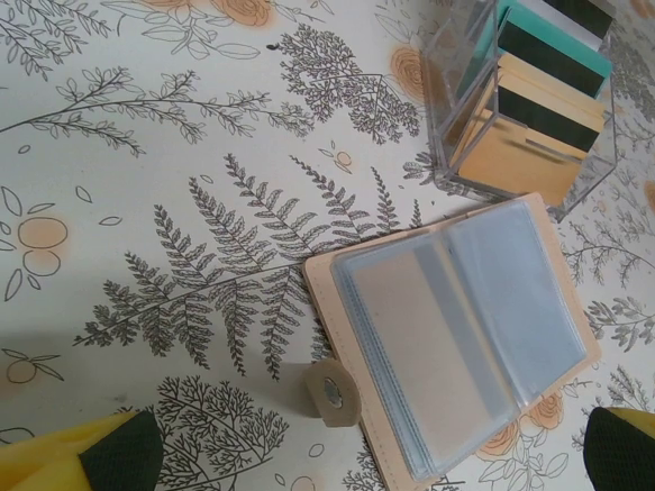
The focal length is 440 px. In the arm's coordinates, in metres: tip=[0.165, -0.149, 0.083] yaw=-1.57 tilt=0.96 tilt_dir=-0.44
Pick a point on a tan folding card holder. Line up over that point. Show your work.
Tan folding card holder: pixel (402, 488)
Spot straight below the gripper: (260, 438)
Error right in the image: about 0.058 m
Error up in the image: about -0.018 m
Image right, in the arm's axes = (cos(yaw), sin(yaw)) = (cos(-1.57), sin(-1.57)) = (0.001, -1.000)
Image up, in the arm's axes = (-sin(yaw), cos(yaw)) = (1.000, 0.001)
Move = error right * image right + error up * image up = 0.058 * (0.001, -1.000) + (-0.018) * (1.000, 0.001) = (-0.018, -0.058) m
Target = tip + move = (0.165, -0.149) + (-0.018, -0.058) = (0.147, -0.207) m
Distance to move = sqrt((-0.018)^2 + (-0.058)^2) = 0.061 m
Lined up before the move (within 0.02 m)? 0.061 >= 0.02, so no
